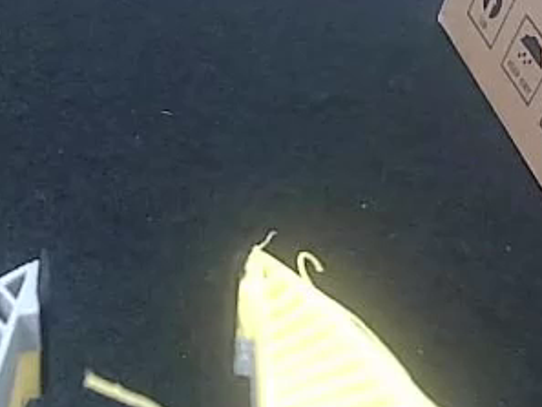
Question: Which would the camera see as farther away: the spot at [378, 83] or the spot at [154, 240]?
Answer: spot at [378, 83]

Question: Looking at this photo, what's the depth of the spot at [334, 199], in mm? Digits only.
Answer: 288

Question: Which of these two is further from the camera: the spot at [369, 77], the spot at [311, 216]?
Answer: spot at [369, 77]

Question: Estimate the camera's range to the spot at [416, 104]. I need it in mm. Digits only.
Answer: 328

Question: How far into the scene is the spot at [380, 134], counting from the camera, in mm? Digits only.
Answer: 314

